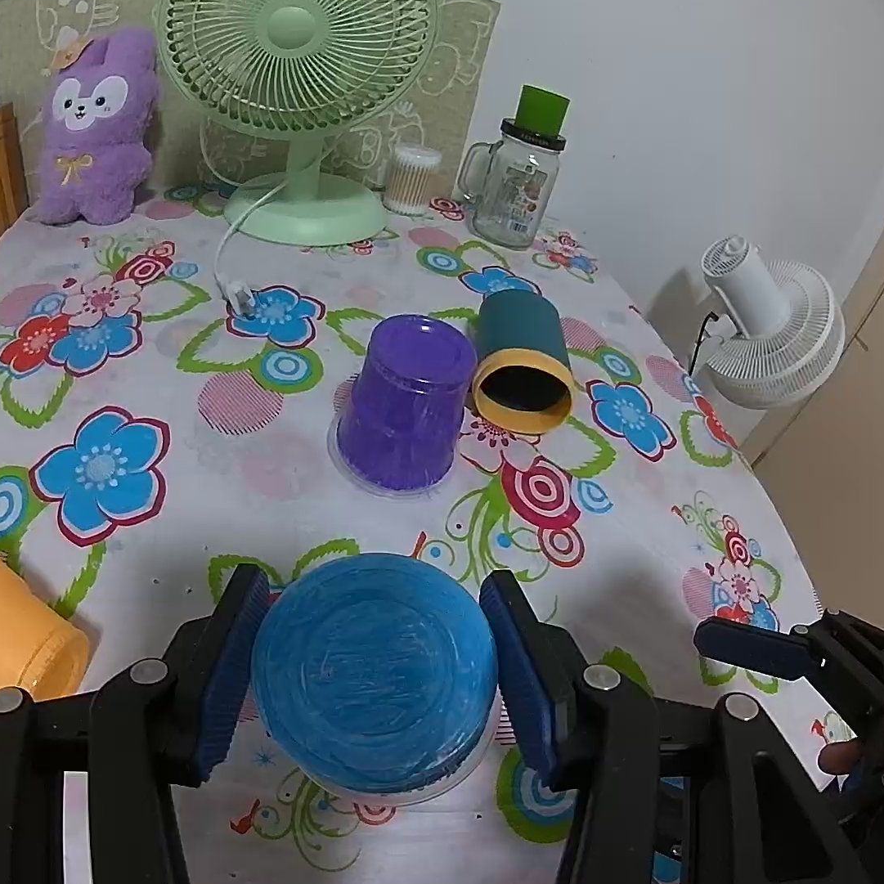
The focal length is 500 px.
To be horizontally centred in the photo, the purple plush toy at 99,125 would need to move right.
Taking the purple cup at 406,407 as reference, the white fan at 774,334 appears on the right side in the photo.
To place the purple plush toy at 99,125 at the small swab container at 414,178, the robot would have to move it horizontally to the right in the image.
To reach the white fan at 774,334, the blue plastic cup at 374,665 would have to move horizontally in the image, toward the right.
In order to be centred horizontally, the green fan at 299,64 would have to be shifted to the right.
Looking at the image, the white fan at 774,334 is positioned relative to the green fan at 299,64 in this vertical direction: down.
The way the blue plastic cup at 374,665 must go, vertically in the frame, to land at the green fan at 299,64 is up.
